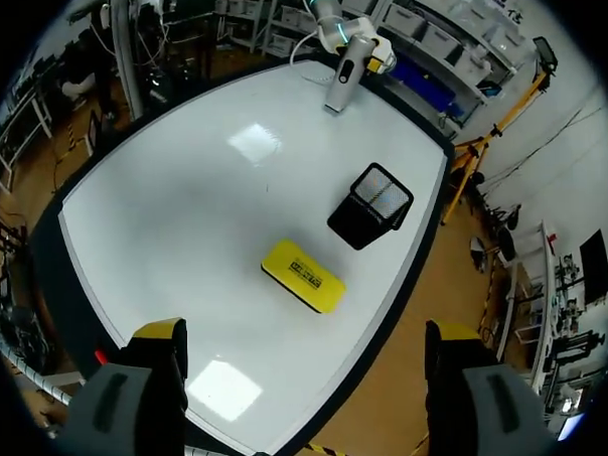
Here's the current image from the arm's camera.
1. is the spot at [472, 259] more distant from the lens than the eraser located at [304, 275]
Yes
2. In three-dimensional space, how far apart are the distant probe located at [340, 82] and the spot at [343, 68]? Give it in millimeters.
32
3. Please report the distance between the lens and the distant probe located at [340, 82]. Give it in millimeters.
354
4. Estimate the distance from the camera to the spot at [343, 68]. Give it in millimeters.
326
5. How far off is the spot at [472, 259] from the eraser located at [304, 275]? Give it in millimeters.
2018
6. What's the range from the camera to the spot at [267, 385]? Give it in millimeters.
217
